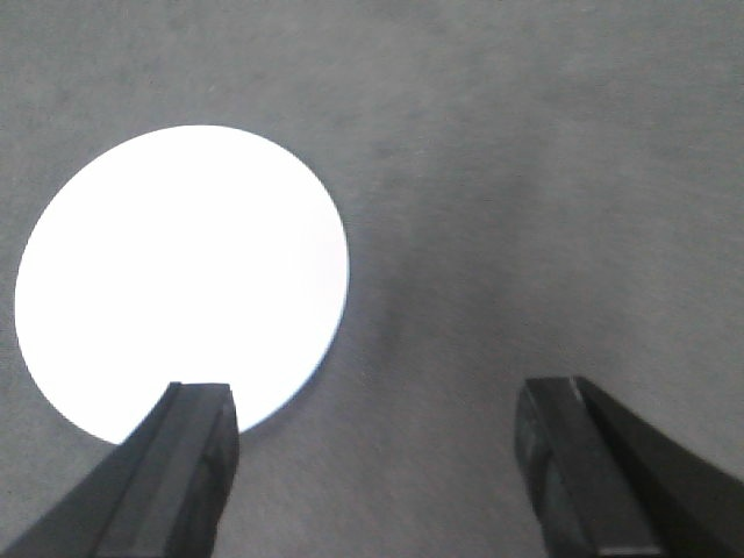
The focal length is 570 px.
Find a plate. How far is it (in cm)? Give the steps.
Position in the image: (180, 280)
Endpoints: (15, 298), (348, 265)
Apparent size = √((348 - 15)² + (298 - 265)²) = 335 px
Physical size ≈ 19.0 cm
Distance from the camera = focal length · physical size / apparent size = 570 · 19.0 / 335 = 32.3 cm
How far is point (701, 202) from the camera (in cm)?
34.2
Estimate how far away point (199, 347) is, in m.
0.318
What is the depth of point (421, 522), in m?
0.289
